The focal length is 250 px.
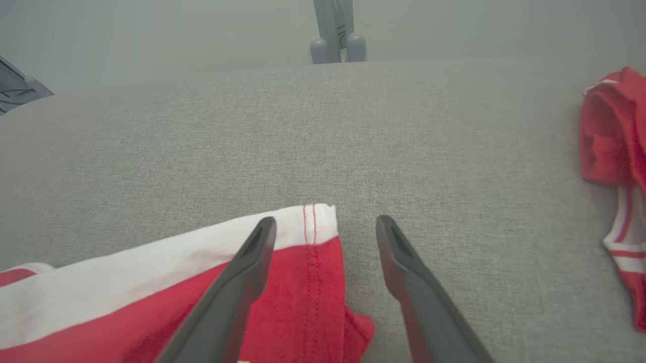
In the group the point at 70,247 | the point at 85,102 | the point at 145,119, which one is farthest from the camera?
the point at 85,102

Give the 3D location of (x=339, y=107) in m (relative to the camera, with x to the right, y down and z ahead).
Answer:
(0.015, -0.085, 0.219)

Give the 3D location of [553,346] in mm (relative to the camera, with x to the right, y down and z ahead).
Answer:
(114, 71, 116)

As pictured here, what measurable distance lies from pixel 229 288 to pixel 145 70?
34.54 inches

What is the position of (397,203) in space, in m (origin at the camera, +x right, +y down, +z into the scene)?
(0.050, 0.000, 0.163)

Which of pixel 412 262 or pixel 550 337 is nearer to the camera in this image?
pixel 412 262

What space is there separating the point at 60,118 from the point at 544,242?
52.1 centimetres

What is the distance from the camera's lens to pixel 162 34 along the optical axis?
22.76 inches

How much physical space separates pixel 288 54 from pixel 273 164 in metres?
0.486

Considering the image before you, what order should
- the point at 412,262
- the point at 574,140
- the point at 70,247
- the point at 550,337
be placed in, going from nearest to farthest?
1. the point at 412,262
2. the point at 550,337
3. the point at 574,140
4. the point at 70,247

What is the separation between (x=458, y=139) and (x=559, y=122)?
74mm

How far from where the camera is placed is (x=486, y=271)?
0.135 metres

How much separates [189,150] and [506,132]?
0.258 metres

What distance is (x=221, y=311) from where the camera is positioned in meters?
0.065

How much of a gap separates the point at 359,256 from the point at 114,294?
0.467 feet

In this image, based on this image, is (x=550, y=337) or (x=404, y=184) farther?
(x=404, y=184)

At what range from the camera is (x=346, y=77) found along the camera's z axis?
0.243m

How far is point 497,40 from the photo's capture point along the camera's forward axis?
45.2 centimetres

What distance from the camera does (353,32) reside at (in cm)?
50.2

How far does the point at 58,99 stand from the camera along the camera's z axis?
349mm

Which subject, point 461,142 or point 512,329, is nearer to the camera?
point 512,329

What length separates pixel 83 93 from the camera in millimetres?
338

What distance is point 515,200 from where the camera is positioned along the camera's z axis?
15.2cm
